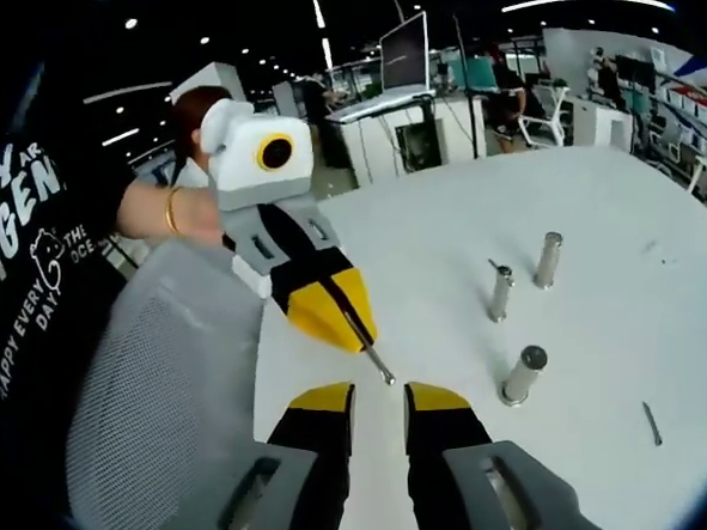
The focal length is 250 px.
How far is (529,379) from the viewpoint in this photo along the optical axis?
4.81 inches

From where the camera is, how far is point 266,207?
18.2 cm

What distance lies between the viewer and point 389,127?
1.714 metres

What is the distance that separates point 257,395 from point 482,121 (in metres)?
2.276

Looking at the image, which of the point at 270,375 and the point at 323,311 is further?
the point at 270,375

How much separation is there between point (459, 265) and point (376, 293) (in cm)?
10.8

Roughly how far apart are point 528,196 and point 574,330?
28.0cm

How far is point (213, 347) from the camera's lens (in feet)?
0.902

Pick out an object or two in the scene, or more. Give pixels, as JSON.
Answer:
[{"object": "mesh chair", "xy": [158, 387]}, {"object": "held cotter pin", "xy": [377, 363]}]

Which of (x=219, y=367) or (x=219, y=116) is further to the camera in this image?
(x=219, y=367)

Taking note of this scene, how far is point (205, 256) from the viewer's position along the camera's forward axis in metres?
0.319

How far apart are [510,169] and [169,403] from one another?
0.700 meters

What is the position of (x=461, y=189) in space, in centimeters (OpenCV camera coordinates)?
(20.0, -14.3, 43.1)

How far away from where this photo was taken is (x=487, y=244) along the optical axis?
0.301 m

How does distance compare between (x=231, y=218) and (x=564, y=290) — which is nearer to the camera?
(x=231, y=218)

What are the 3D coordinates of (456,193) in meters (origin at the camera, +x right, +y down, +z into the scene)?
(0.187, -0.133, 0.425)

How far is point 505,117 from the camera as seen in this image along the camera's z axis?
162.9 centimetres

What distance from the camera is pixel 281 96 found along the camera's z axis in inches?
142.98
